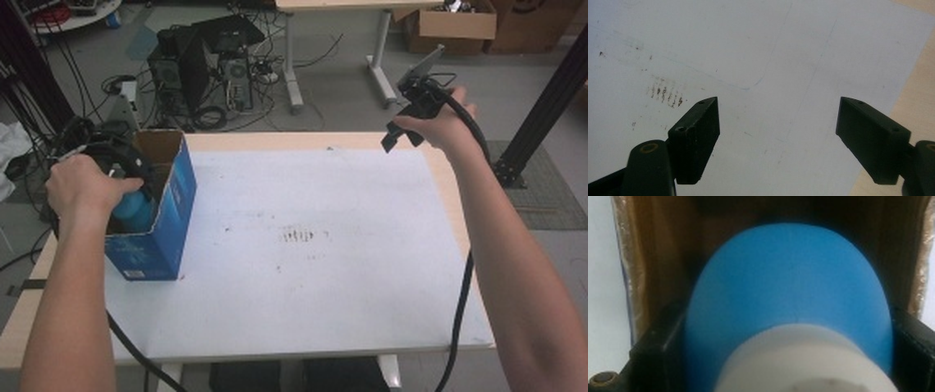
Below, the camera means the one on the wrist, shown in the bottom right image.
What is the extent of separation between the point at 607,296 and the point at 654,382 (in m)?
0.228

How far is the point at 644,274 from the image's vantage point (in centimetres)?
10.7

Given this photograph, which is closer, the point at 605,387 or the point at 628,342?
the point at 605,387

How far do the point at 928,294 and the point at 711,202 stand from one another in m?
0.204

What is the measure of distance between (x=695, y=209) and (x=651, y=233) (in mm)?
112

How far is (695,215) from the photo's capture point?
0.725ft

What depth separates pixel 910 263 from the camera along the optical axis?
0.107 m

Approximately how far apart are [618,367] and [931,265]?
0.297 m

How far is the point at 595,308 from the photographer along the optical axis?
0.271 m

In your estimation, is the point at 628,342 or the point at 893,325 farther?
the point at 628,342

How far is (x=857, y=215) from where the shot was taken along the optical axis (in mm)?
160

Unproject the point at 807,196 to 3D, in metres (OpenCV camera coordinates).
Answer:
(0.037, -0.079, 0.256)

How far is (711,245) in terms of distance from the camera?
0.261 m

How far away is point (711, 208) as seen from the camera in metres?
0.255

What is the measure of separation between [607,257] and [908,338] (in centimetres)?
25.4

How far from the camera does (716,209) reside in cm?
25.6

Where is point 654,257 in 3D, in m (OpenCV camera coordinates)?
(-0.042, -0.014, 0.119)

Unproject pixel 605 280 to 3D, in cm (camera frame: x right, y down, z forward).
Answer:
(-13.7, -1.2, 26.6)

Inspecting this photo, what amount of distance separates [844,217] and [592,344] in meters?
0.244

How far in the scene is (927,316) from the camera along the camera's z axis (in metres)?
0.280

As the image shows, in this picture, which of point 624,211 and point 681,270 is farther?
point 681,270

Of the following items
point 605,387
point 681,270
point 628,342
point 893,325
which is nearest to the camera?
point 605,387

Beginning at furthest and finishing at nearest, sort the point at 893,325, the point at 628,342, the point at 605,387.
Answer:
the point at 628,342 > the point at 893,325 > the point at 605,387
